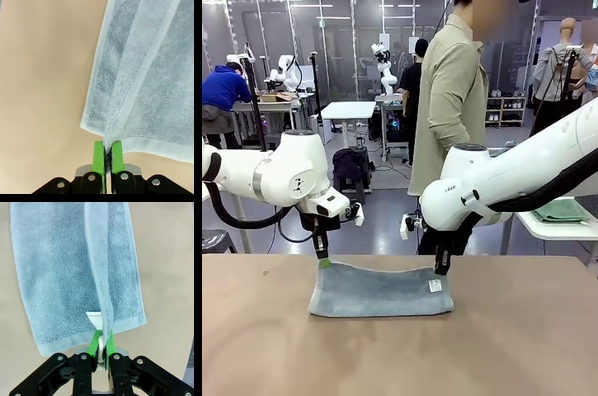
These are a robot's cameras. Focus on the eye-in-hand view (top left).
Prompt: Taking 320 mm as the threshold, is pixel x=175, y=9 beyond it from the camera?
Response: No.

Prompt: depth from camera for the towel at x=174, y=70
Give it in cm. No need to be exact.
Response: 19

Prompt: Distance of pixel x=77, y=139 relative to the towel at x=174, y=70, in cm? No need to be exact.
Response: 14

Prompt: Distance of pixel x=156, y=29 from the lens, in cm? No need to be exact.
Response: 18

